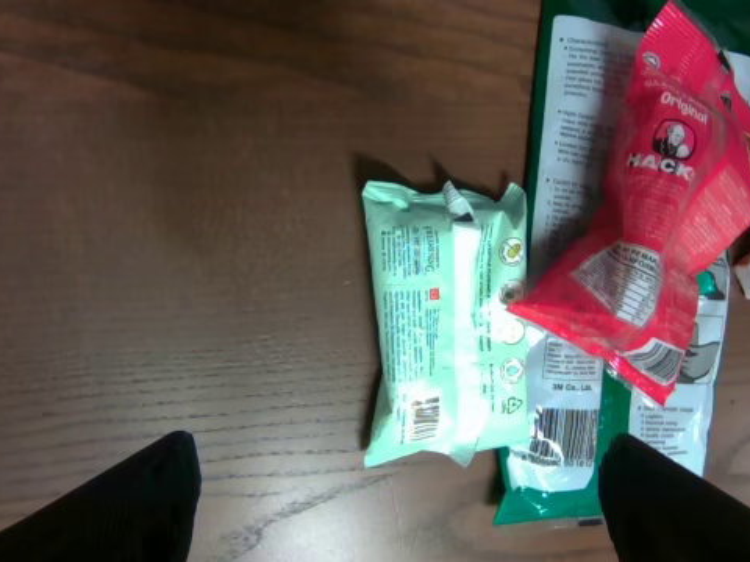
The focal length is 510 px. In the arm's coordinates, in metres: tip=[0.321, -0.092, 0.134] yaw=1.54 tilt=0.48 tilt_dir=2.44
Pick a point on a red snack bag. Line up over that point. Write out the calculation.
Red snack bag: pixel (699, 172)
Going straight down, the gripper lands at: (295, 328)
Offset right in the image ≈ 0.161 m
Offset up in the image ≈ 0.071 m
Image right, in the arm's axes = (cos(yaw), sin(yaw)) = (cos(1.54), sin(1.54)) = (0.031, 1.000)
Image up, in the arm's axes = (-sin(yaw), cos(yaw)) = (-1.000, 0.031)
Move = offset right × image right + offset up × image up = 0.161 × (0.031, 1.000) + 0.071 × (-1.000, 0.031) = (-0.066, 0.163) m
Target = tip + move = (0.321, -0.092) + (-0.066, 0.163) = (0.255, 0.071) m
Distance to move = √((-0.066)² + 0.163²) = 0.176 m
Lined up before moving (within 0.02 m)? 0.176 ≥ 0.02, so no
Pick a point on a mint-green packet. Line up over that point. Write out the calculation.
Mint-green packet: pixel (446, 236)
Going straight down, the gripper lands at: (295, 328)
Offset right in the image ≈ 0.062 m
Offset up in the image ≈ 0.043 m
Image right, in the arm's axes = (cos(yaw), sin(yaw)) = (cos(1.54), sin(1.54)) = (0.031, 1.000)
Image up, in the arm's axes = (-sin(yaw), cos(yaw)) = (-1.000, 0.031)
Move = offset right × image right + offset up × image up = 0.062 × (0.031, 1.000) + 0.043 × (-1.000, 0.031) = (-0.041, 0.063) m
Target = tip + move = (0.321, -0.092) + (-0.041, 0.063) = (0.280, -0.029) m
Distance to move = √((-0.041)² + 0.063²) = 0.075 m
Lined up before moving (within 0.02 m)? 0.075 ≥ 0.02, so no
